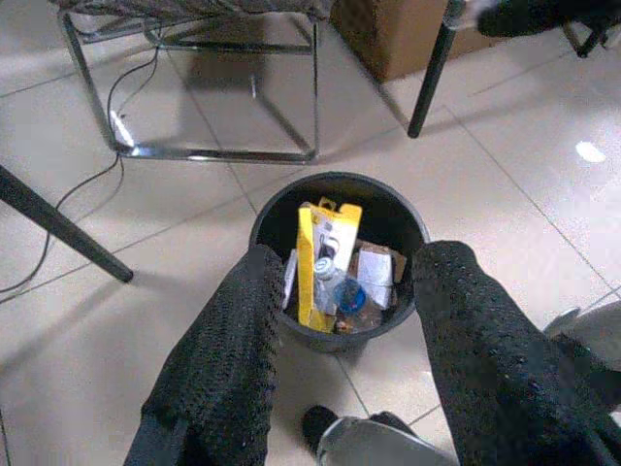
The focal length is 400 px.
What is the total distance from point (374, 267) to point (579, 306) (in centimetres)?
47.5

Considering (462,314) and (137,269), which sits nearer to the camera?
(462,314)

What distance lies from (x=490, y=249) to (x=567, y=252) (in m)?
0.164

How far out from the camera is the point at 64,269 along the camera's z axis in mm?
749

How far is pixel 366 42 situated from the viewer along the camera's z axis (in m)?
0.946

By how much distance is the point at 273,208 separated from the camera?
55.1 cm

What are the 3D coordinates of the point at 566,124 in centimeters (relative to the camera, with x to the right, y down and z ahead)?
(61.2, -26.6, 94.6)

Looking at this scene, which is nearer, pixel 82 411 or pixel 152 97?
pixel 82 411

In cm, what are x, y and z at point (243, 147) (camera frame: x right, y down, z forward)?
(-16.4, -19.6, 88.7)

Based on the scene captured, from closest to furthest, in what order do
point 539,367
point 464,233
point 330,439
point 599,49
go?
point 539,367 → point 330,439 → point 464,233 → point 599,49

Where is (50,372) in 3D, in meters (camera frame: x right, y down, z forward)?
(-0.455, 0.238, 0.665)

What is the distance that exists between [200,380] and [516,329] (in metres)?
0.051

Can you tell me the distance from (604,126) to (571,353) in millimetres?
795

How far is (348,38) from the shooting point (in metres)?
1.007

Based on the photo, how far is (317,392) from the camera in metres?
0.681

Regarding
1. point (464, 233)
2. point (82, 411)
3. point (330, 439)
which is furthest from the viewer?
point (464, 233)

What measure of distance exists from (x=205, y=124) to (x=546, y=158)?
0.800 meters

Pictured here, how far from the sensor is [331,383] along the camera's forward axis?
2.255ft

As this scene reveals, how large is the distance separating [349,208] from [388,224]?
0.215ft

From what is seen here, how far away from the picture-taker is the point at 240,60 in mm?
990

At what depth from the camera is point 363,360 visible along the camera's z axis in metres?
0.705

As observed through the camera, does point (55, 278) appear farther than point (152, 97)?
No

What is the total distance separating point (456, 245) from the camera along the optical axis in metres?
0.095
